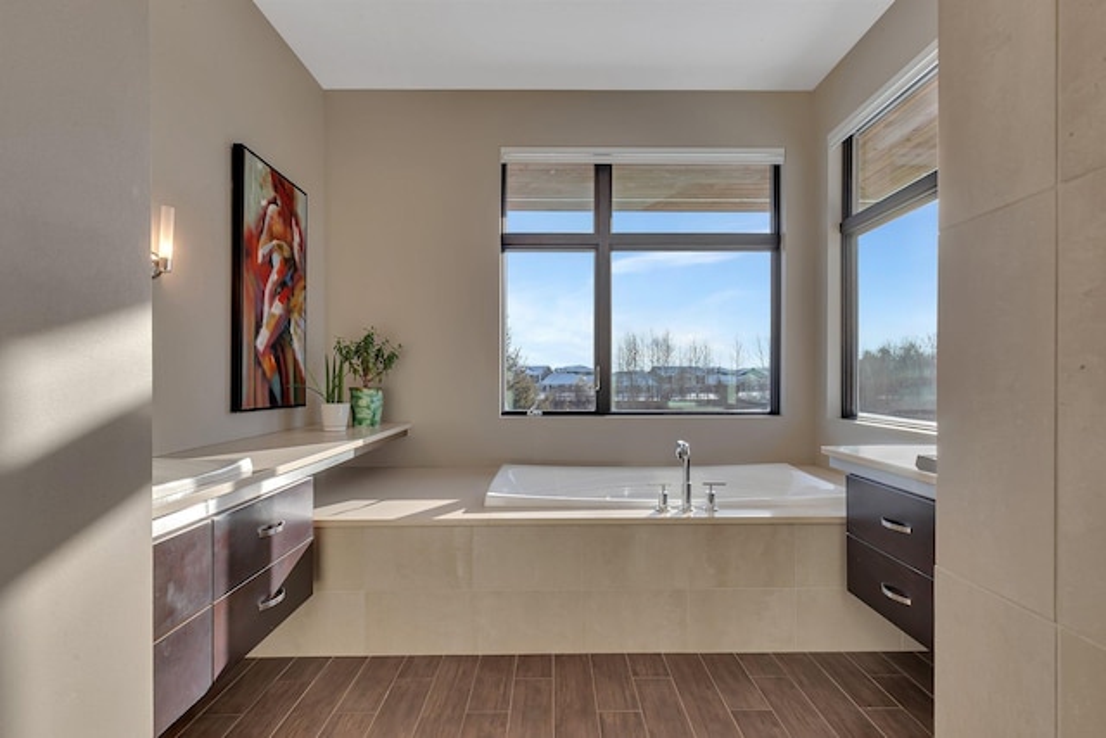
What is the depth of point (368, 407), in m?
3.115
